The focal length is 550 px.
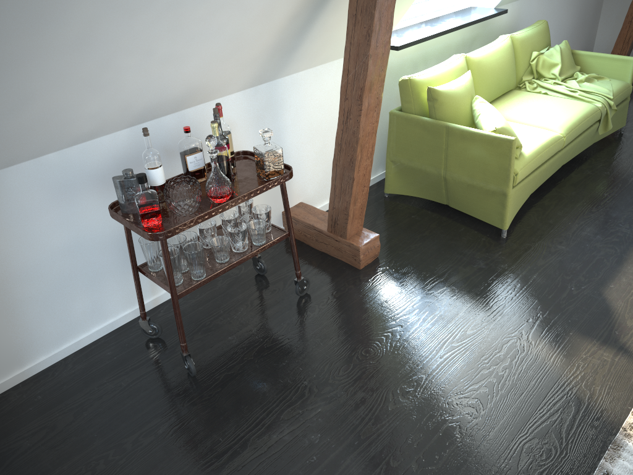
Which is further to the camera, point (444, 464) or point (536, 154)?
point (536, 154)

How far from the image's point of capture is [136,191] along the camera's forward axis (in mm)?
2210

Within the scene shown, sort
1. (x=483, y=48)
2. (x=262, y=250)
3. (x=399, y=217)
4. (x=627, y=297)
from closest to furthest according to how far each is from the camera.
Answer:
(x=262, y=250) → (x=627, y=297) → (x=399, y=217) → (x=483, y=48)

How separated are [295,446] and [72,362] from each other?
1172 mm

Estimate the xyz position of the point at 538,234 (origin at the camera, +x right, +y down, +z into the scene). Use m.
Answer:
(1.32, -0.02, 3.27)

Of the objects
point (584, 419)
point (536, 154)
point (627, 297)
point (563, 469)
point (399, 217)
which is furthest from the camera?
point (399, 217)

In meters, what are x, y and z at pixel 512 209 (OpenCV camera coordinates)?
(1.15, -0.17, 3.22)

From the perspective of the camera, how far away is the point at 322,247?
320 cm

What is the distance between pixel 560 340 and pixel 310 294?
4.01 ft

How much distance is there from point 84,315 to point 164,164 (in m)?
0.81

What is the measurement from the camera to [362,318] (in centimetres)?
271

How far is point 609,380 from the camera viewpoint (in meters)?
2.29

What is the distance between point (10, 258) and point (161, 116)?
884 millimetres

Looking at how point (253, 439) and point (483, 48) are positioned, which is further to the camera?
point (483, 48)

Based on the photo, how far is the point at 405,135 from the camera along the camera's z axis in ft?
11.4

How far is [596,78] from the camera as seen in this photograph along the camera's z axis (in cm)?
426

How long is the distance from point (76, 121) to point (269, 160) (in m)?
0.79

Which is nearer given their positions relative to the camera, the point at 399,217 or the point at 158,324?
the point at 158,324

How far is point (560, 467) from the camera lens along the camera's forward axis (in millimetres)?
1959

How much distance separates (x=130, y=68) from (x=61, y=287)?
1046mm

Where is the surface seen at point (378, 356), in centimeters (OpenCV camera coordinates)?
(28, 54, 248)

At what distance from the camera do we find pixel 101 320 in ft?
8.75

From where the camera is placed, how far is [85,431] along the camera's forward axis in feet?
7.24
